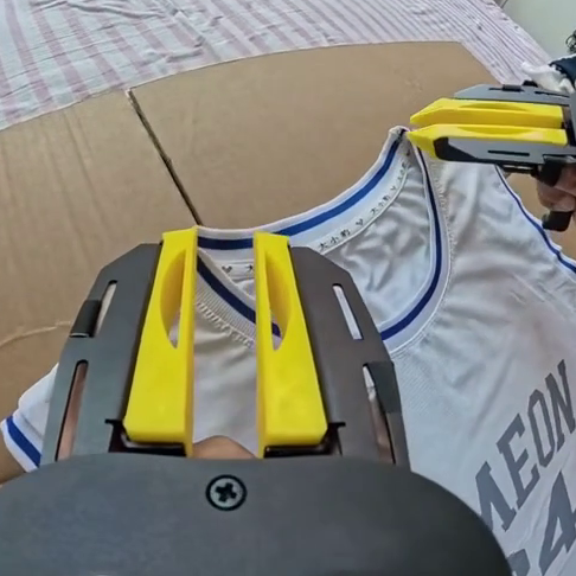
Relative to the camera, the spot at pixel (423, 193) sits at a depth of 376 millimeters.
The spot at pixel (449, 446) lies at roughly 299 millimeters from the camera.
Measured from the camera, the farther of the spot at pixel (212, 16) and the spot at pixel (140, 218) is the spot at pixel (212, 16).
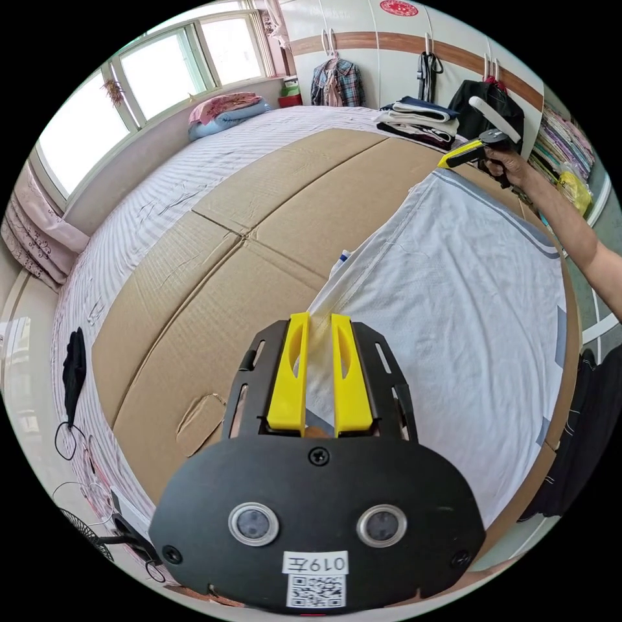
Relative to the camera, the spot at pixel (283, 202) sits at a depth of 367 millimeters.
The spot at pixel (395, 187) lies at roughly 349 millimeters from the camera.
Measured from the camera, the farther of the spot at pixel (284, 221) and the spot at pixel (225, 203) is the spot at pixel (225, 203).
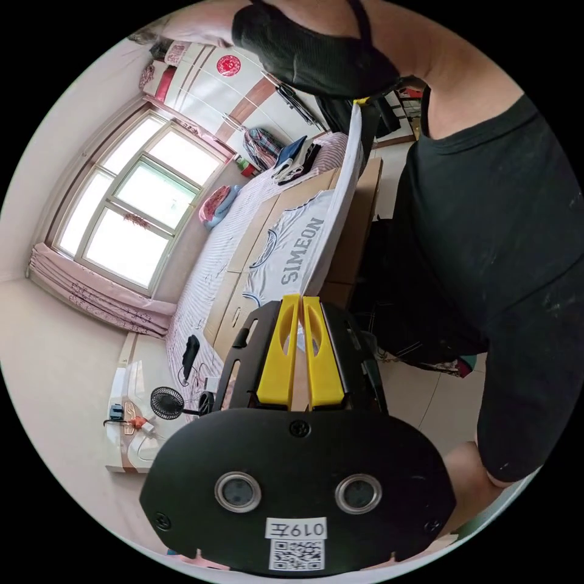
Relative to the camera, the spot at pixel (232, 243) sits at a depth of 1730 millimeters.
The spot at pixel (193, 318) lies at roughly 1764 millimeters from the camera.
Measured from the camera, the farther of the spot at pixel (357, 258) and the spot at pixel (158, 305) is the spot at pixel (158, 305).
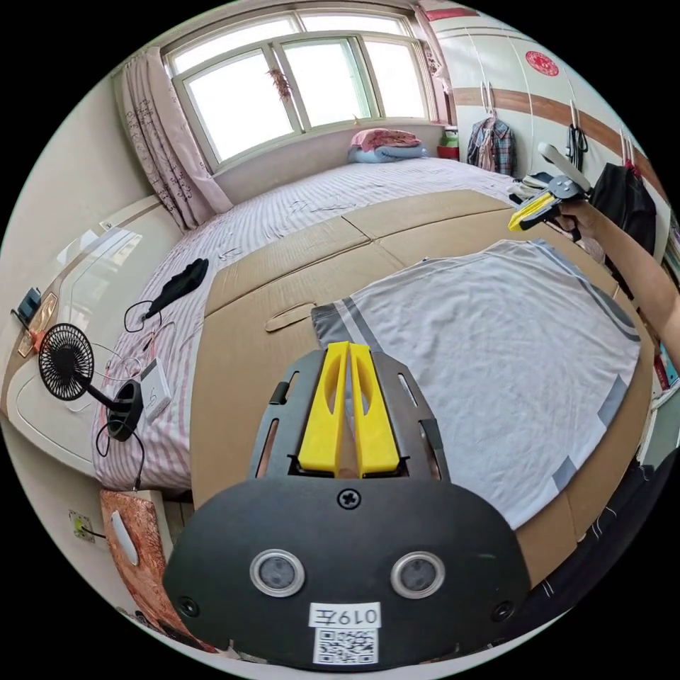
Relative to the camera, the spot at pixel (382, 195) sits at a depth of 917 millimeters.
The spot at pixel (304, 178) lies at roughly 1769 millimeters from the camera.
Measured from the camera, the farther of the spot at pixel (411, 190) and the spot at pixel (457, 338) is the spot at pixel (411, 190).
